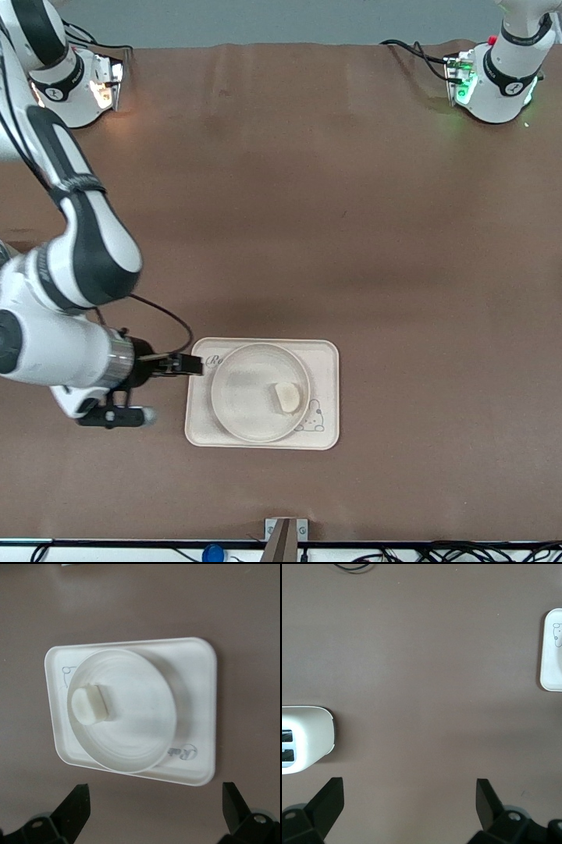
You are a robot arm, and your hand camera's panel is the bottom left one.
> narrower than 100 millimetres, the tray at (202, 710)?
No.
> Say the depth of the tray at (202, 710). Report lengths in mm.
The depth is 326 millimetres.
